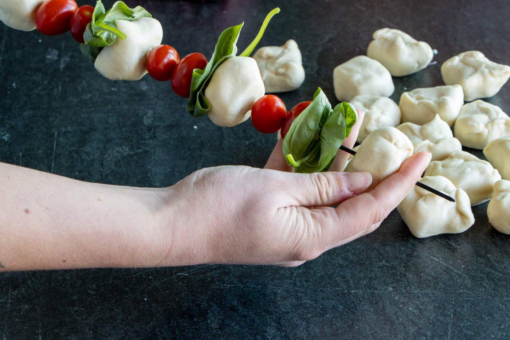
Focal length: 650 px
- In actual size, not how it looks in the picture, is the fresh mozzarella ball @ <466, 174> or the red cherry tomato @ <187, 73> bigger?
- the fresh mozzarella ball
- Is the width of the scattered mozzarella ball @ <436, 209> above 10 cm? Write 1 for yes and 0 for no.
- 0
- How much distance separates the camera from the grape tomato @ <293, 117>?
- 39.8 cm
- need distance the red cherry tomato @ <187, 73> to the grape tomato @ <293, 117>
- 7.3 cm
